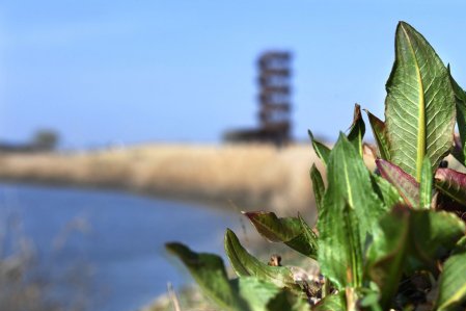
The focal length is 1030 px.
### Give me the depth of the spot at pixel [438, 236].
around 42.4 cm

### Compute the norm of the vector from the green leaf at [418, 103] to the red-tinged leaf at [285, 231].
around 8.8 cm

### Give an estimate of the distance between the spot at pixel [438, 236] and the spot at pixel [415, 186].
around 4.7 cm

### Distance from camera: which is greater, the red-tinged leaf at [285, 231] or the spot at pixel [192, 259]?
the red-tinged leaf at [285, 231]

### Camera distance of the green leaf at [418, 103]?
around 49.0 cm

